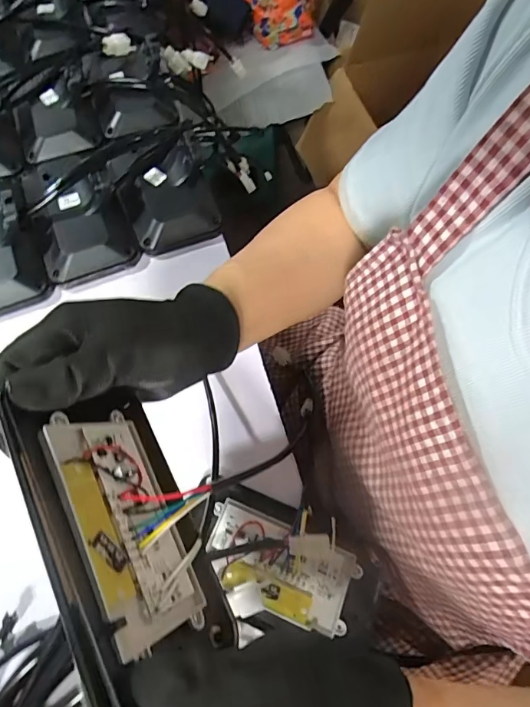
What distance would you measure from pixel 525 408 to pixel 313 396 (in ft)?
0.965

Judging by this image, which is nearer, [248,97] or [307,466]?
[307,466]

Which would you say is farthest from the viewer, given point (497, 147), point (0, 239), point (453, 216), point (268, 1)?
point (268, 1)

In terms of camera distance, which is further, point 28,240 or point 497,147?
point 28,240

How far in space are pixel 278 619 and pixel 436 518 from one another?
5.88 inches

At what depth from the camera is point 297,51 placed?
42.81 inches

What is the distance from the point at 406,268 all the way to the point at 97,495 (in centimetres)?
21.5

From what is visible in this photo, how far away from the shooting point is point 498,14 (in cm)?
23.0

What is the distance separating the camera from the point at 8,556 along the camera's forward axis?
1.107 feet

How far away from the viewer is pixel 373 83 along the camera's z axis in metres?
1.169

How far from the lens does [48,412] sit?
211 millimetres

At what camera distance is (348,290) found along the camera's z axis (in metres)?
0.326

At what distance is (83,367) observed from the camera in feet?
0.711

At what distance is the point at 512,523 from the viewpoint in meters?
0.217

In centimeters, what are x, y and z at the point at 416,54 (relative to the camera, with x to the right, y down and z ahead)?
(37.0, -74.1, 114.3)

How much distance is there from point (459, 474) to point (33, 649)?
31.0 cm

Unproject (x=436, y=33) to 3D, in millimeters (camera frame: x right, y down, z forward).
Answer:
(408, -770, 1112)

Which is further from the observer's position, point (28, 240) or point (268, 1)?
point (268, 1)

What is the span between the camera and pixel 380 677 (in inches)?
8.28

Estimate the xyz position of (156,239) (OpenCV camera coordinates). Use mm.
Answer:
(-111, -115, 443)

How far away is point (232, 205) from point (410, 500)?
1.133 meters

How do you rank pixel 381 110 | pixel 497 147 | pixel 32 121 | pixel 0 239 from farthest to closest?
pixel 381 110 → pixel 32 121 → pixel 0 239 → pixel 497 147
